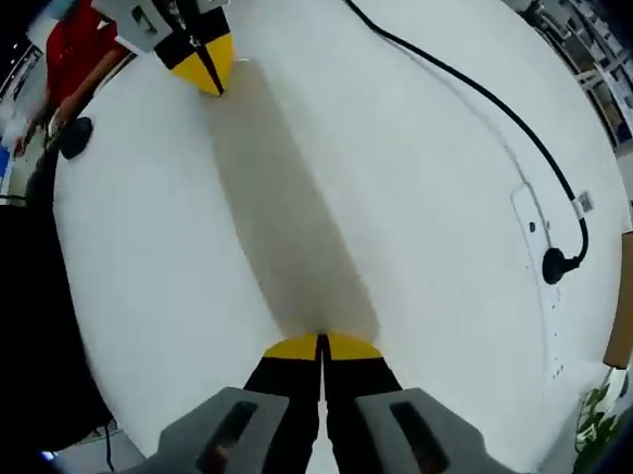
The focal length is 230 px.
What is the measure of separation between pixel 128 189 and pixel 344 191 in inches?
8.18

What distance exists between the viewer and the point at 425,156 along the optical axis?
0.518 feet

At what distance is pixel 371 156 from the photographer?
160 millimetres

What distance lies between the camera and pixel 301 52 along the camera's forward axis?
173 millimetres

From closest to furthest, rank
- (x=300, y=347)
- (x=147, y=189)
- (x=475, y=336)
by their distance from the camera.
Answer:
1. (x=300, y=347)
2. (x=475, y=336)
3. (x=147, y=189)

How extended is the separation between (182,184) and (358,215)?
14.3 cm

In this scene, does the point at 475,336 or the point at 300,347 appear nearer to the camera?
the point at 300,347

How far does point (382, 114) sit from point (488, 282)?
163 millimetres

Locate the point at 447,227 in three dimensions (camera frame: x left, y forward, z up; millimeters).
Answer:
(-98, 152, 7)

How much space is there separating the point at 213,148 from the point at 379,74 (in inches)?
6.40

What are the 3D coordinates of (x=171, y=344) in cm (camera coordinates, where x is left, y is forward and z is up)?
(12.6, 15.3, -9.4)

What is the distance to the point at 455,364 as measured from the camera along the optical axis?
142 millimetres

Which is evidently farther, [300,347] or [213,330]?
[213,330]

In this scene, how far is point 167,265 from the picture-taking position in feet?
0.522

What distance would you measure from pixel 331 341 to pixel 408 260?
0.084 m

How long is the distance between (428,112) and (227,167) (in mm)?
176

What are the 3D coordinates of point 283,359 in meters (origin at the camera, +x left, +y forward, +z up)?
(0.013, 0.081, -0.048)

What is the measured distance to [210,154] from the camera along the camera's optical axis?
166 mm

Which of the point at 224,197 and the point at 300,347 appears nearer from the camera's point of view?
the point at 300,347

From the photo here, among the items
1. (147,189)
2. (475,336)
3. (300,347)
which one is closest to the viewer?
(300,347)

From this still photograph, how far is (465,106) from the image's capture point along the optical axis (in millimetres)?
161

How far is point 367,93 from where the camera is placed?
16.5 centimetres

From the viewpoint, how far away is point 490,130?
6.22 inches
